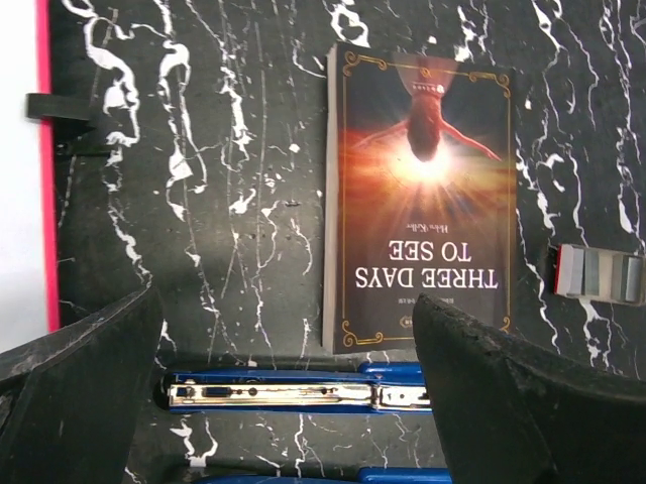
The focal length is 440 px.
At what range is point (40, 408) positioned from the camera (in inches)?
2.93

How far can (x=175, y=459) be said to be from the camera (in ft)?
0.92

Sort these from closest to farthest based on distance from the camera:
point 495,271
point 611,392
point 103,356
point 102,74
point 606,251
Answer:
point 611,392 → point 103,356 → point 102,74 → point 495,271 → point 606,251

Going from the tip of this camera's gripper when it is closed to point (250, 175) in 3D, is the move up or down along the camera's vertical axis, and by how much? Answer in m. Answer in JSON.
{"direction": "up", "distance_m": 0.065}

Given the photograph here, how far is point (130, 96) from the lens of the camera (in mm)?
283

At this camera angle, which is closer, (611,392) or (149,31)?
(611,392)

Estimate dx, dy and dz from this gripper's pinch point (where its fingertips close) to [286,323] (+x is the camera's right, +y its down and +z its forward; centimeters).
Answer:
(-1.2, 3.7, 15.2)

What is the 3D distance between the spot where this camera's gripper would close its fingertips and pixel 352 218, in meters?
0.15

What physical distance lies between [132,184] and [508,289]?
276 mm

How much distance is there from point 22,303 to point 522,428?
23.8cm

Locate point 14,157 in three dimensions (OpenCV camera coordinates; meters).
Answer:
(-0.162, -0.044, 0.216)

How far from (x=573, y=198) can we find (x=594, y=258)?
0.162ft

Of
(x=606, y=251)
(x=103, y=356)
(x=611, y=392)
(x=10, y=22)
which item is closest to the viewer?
(x=611, y=392)

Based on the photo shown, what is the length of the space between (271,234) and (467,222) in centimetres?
14.2

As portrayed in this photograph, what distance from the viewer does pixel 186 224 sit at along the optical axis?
28.8 cm

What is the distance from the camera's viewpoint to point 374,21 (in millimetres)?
325

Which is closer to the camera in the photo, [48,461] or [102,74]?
[48,461]

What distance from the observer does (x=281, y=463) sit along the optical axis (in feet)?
0.97

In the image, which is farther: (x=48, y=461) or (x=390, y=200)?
(x=390, y=200)

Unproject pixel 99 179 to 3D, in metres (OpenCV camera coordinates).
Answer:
(-0.147, -0.041, 0.276)

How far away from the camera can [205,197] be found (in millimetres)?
292

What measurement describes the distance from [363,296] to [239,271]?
0.09m

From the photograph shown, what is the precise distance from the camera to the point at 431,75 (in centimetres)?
32.0

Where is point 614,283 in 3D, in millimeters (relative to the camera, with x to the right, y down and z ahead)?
(225, 33, 351)

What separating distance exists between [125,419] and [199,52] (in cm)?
25.6

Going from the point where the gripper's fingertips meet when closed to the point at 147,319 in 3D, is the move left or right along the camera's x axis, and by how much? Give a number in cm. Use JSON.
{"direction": "left", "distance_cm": 4.1}

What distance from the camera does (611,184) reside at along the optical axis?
364 millimetres
